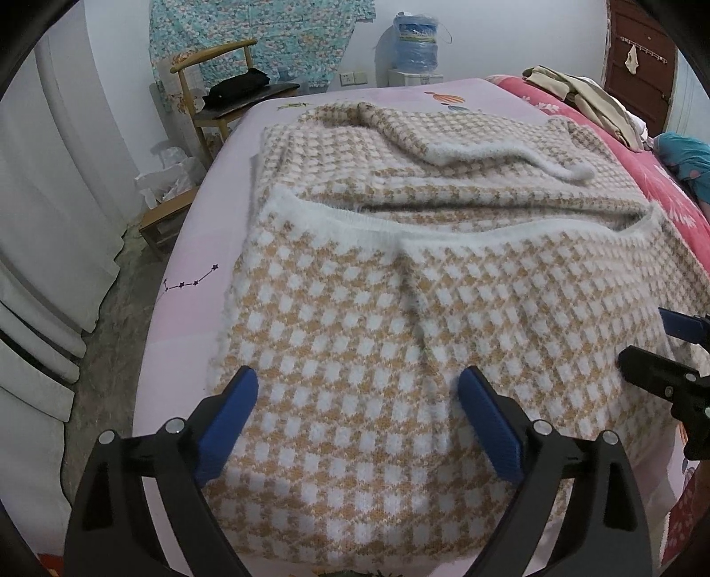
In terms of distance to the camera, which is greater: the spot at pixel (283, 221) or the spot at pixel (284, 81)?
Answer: The spot at pixel (284, 81).
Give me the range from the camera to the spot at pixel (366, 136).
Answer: 20 centimetres.
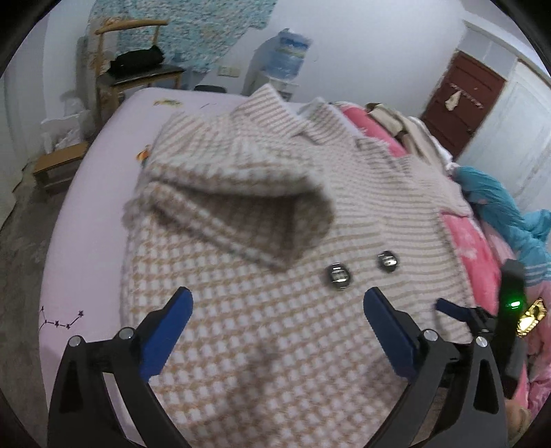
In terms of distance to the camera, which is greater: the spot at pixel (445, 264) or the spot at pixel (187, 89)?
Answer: The spot at pixel (187, 89).
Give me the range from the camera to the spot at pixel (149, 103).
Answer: 30 centimetres.
